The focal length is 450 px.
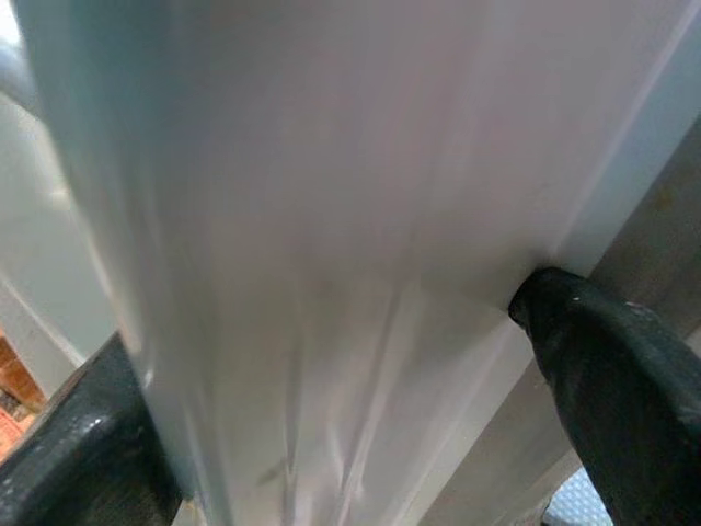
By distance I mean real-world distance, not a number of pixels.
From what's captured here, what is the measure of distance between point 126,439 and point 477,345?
0.074 metres

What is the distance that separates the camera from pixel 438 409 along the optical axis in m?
0.114

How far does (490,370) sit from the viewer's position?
112mm

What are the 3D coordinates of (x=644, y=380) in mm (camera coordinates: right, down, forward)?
(42, 17, 62)

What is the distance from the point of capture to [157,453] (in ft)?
0.211

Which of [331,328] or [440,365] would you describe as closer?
[331,328]

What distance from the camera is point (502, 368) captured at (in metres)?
0.113

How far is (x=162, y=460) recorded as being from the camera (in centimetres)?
6.6

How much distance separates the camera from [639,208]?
8.1 cm

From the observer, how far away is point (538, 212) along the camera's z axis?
0.272 ft

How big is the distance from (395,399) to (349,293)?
3.8cm

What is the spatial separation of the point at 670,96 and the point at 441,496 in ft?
0.502

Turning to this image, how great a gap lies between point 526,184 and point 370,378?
4.7 centimetres

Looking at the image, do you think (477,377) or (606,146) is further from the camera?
(477,377)

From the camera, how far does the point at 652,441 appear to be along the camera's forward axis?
6.1 centimetres

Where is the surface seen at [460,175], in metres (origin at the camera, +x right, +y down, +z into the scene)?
(0.018, -0.013, 0.072)

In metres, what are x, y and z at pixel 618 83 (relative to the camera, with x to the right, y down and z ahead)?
(0.044, -0.028, 0.072)

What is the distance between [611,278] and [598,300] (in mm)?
18

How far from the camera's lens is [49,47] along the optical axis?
0.075m

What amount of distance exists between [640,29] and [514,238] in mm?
38
